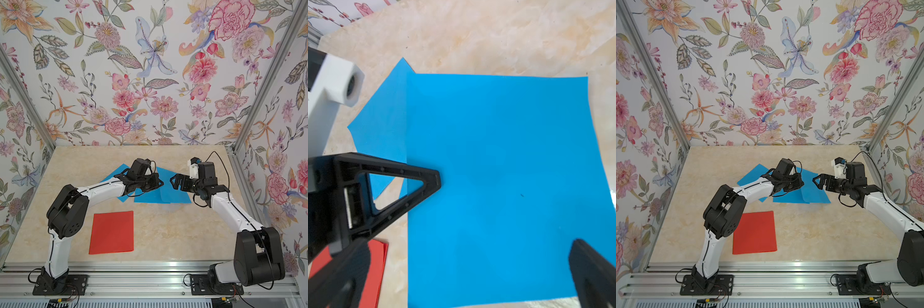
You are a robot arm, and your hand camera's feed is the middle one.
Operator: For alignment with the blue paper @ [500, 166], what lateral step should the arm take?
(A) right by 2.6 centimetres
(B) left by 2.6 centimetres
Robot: A
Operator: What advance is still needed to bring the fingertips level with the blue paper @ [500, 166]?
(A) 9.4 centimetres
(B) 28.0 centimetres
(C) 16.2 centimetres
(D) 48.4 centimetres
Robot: A
